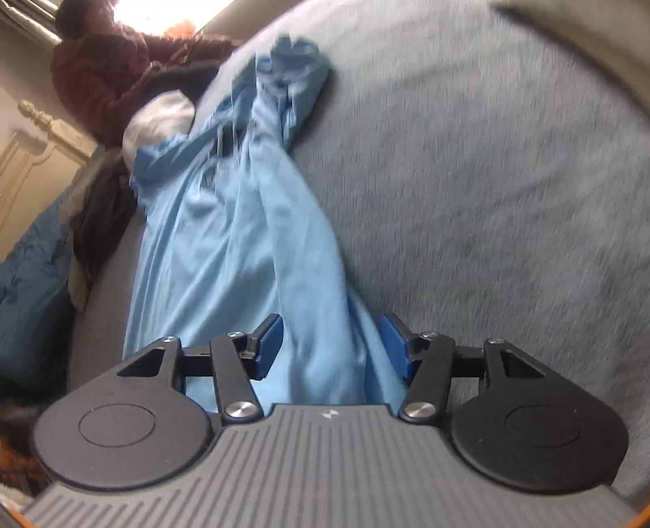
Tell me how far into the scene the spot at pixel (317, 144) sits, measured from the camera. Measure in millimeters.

I'd estimate 259 mm.

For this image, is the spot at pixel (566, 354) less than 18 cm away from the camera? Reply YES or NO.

YES.

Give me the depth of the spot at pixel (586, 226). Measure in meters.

The depth is 0.109 m.

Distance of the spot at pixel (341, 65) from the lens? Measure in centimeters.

30.7 cm from the camera.

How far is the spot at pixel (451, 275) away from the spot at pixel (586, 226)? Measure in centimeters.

roughly 7.8 cm

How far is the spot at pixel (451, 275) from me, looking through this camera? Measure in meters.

It's roughly 0.145 m from the lens.

